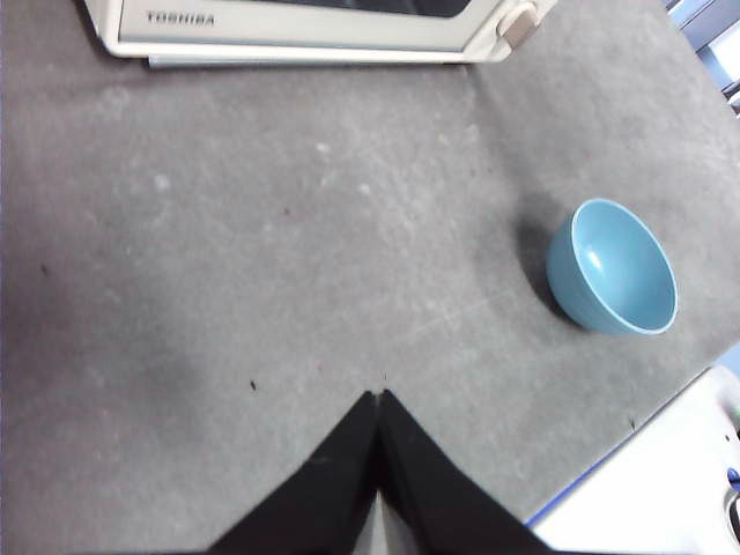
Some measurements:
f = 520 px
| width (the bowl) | 11.7 centimeters |
